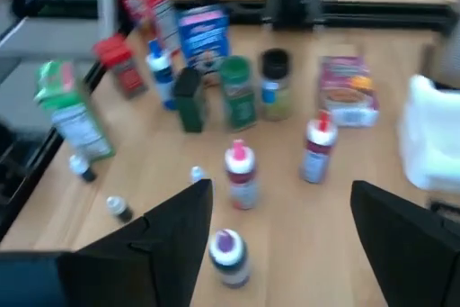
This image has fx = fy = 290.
Prompt: A person stands across from the camera looking straight at it. To that person, is the white cap at pixel x=116, y=202 on the right or left side of the purple-capped bottle at pixel x=227, y=247?
A. left
B. right
Response: B

Prompt: If x runs from the photo's left edge rightward, is the purple-capped bottle at pixel x=227, y=247's x minus the white cap at pixel x=116, y=202's x negative?
A. no
B. yes
Response: A

